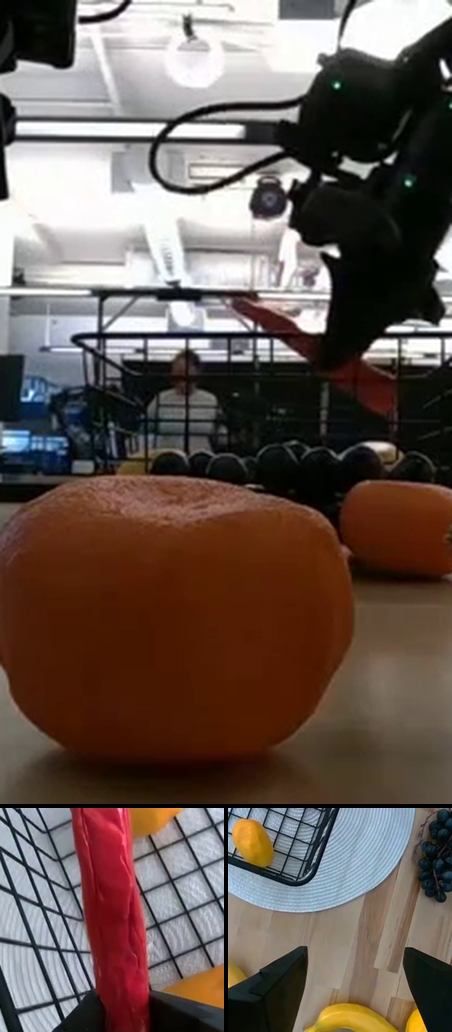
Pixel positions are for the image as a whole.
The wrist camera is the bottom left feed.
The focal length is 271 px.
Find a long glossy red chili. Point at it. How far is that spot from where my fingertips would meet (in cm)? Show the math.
Where the fingertips would meet: at (124, 1002), depth ≈ 10.9 cm
Long glossy red chili: at (113, 964), depth ≈ 8.5 cm
Ahead = object depth - fingertip depth = 8.5 - 10.9 = -2.4 cm
Right of the fingertips ≈ -0.6 cm
Down from the fingertips ≈ -1.6 cm
Straight-line distance = √(ahead² + right² + down²) = √((-2.4)² + (-0.6)² + (-1.6)²) = 2.9 cm
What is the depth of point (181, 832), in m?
0.218
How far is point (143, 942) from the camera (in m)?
0.086
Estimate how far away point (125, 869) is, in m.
0.080
